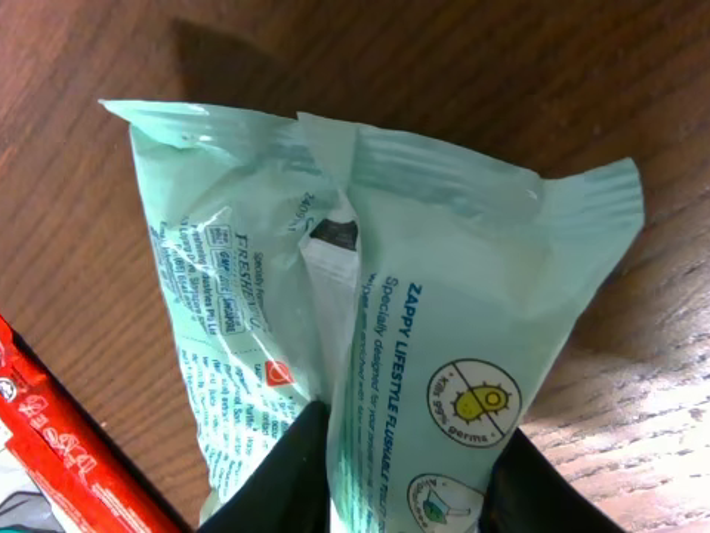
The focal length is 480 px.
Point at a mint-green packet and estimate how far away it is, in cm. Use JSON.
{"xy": [491, 246], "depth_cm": 7.3}
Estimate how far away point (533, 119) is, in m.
0.077
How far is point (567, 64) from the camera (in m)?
0.072
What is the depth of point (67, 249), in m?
0.124
